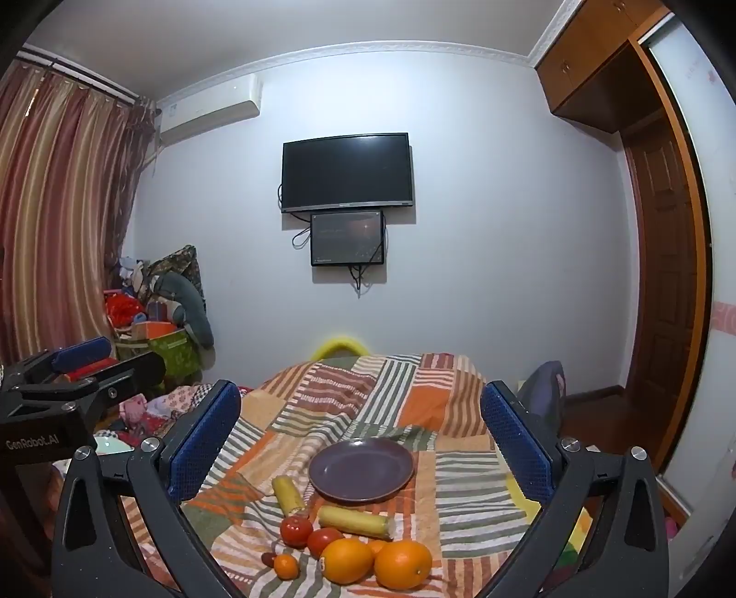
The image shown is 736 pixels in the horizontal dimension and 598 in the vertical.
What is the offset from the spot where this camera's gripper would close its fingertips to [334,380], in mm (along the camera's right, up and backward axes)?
(-72, -177, -657)

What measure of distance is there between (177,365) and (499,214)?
6.889 ft

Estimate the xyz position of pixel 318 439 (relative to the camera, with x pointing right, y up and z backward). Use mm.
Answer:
(-87, -284, -550)

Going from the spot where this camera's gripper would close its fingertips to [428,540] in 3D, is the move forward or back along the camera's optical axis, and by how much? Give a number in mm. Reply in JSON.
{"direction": "forward", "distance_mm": 147}

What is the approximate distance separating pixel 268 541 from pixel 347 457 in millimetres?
261

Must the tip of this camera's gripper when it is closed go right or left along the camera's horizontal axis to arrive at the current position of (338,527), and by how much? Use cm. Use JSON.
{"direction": "left", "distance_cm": 3.1}

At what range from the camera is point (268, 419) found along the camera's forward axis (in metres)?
0.648

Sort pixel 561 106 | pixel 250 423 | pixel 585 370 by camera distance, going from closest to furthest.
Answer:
1. pixel 250 423
2. pixel 561 106
3. pixel 585 370

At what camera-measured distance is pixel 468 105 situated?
1.367 metres

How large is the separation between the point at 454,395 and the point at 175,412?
1.034m

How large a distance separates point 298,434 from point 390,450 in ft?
0.744

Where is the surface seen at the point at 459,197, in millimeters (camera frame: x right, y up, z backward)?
(564, 608, -1457)

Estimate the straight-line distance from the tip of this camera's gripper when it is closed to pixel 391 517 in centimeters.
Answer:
34.7

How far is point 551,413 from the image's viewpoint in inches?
47.84

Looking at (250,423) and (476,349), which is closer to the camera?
(250,423)

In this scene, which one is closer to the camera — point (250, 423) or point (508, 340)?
point (250, 423)

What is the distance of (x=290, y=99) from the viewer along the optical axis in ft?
4.811

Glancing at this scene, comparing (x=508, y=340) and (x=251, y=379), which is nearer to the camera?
(x=508, y=340)

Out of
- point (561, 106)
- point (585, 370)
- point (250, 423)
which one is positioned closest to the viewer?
point (250, 423)

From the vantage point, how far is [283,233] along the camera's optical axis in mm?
1580

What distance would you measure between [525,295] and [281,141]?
1.745 m

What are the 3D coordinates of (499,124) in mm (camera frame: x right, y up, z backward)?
(878, 1130, -1363)

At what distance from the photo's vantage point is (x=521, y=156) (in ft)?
4.516

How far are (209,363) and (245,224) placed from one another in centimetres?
96.3

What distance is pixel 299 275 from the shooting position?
1.600m

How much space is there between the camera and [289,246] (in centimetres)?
158.5

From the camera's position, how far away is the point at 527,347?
1518mm
